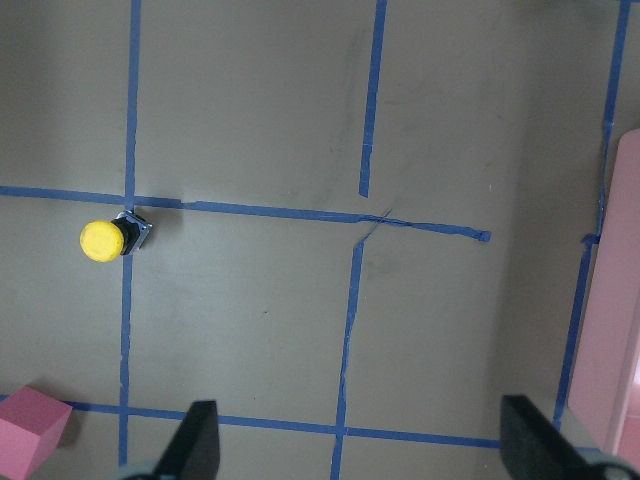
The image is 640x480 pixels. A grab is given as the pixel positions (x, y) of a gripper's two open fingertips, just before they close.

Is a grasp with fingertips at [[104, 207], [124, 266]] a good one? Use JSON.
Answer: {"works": true}

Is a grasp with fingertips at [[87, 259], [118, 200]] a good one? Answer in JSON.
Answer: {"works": true}

